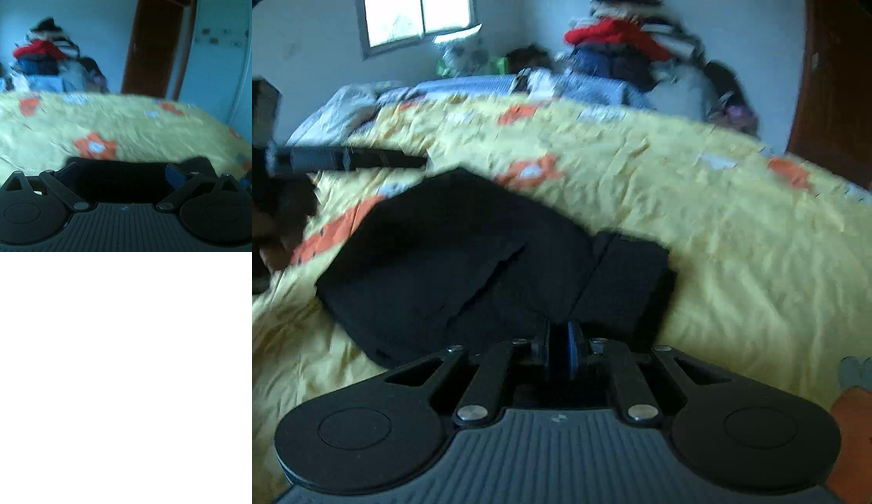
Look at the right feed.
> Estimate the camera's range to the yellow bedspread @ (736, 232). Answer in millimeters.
250 mm.
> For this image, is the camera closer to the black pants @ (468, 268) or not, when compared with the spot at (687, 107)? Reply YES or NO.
YES
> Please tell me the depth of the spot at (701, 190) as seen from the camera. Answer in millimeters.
It's roughly 308 mm from the lens.
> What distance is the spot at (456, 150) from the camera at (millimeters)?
I'd estimate 446 mm.
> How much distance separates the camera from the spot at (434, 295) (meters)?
The camera is 0.174 m from the spot at (434, 295).
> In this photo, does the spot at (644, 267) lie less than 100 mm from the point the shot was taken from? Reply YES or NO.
NO
